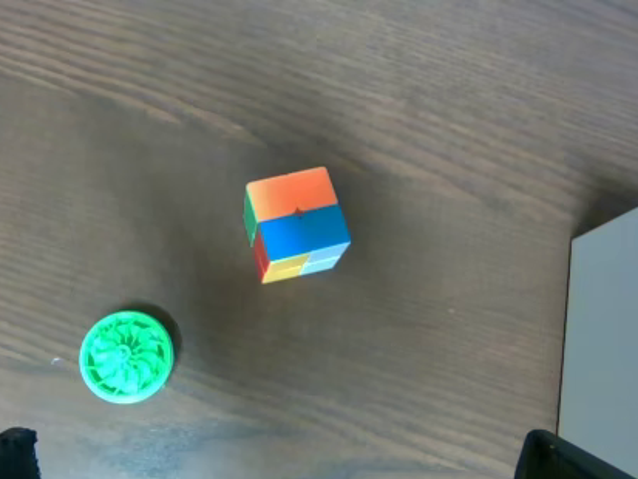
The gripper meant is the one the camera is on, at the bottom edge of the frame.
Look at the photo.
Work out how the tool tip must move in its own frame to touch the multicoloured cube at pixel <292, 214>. right: 1.2 centimeters, down: 2.1 centimeters, forward: 20.2 centimeters
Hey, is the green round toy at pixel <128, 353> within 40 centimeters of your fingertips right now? yes
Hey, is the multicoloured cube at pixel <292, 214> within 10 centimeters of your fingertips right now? no
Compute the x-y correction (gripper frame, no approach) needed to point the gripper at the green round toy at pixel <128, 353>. left: 7.9 centimeters, down: 8.8 centimeters
